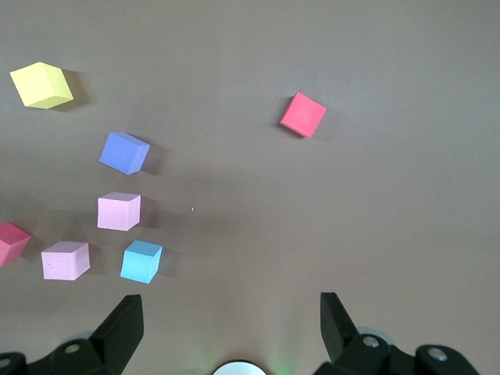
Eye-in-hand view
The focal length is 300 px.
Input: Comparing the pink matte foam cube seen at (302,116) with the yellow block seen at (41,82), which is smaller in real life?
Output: the pink matte foam cube
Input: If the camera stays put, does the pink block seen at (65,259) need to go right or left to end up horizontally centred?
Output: right
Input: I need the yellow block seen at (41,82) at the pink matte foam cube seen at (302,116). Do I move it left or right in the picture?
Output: right
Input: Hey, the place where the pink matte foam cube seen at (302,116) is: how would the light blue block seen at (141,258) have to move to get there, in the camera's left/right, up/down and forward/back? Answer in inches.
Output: right 12.2 in / up 10.5 in / back 2.2 in
